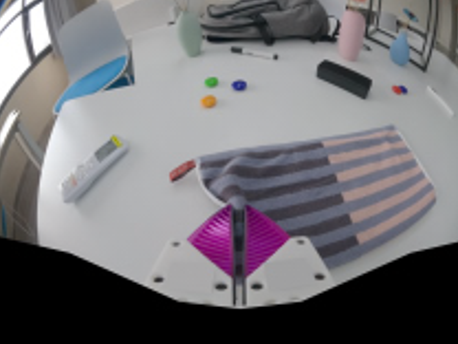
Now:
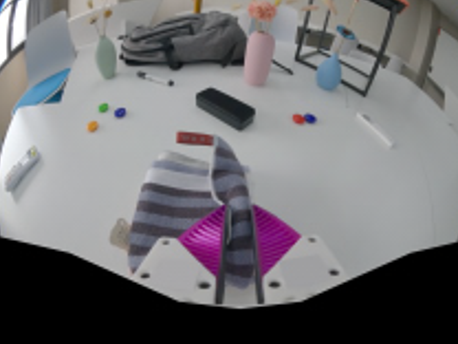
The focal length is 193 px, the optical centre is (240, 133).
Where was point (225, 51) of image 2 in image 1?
[315, 28]
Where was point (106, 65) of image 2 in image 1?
[192, 41]
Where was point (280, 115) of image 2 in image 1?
[383, 86]
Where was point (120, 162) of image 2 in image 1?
[269, 134]
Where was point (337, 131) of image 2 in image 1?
[421, 101]
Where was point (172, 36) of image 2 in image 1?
[261, 11]
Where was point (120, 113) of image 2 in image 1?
[238, 86]
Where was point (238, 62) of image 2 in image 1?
[325, 39]
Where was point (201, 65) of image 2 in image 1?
[291, 40]
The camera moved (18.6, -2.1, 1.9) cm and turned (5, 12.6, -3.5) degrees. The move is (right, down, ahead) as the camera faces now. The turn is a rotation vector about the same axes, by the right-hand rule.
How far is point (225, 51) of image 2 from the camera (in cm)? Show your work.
Match in image 1: (315, 28)
Lens distortion: too large to triangulate
Estimated depth ≈ 59.2 cm
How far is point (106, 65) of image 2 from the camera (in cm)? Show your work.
Match in image 1: (192, 41)
Lens distortion: too large to triangulate
Estimated depth ≈ 46.0 cm
